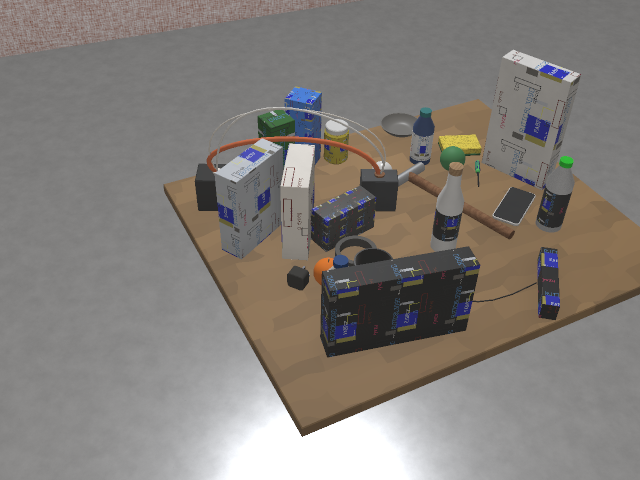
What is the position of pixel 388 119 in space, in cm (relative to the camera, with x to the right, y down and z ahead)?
(19.7, -34.7, 212.9)

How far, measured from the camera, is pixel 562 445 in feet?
7.351

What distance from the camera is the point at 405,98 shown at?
3.745 meters

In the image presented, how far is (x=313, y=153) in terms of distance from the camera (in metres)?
1.659

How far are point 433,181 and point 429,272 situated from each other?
581mm

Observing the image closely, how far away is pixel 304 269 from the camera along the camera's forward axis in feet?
5.316

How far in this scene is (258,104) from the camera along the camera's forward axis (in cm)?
367.9

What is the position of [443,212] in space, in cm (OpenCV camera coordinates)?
(27.5, -6.1, 165.0)

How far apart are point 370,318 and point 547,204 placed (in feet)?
1.916

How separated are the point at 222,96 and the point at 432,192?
209.8 centimetres

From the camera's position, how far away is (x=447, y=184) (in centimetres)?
162.1

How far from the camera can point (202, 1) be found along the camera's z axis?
4.232m

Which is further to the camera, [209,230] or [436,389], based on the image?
[436,389]

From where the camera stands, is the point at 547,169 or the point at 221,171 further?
the point at 547,169

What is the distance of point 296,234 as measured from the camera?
165.2cm

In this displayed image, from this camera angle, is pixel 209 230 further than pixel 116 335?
No

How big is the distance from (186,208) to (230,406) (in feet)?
2.552
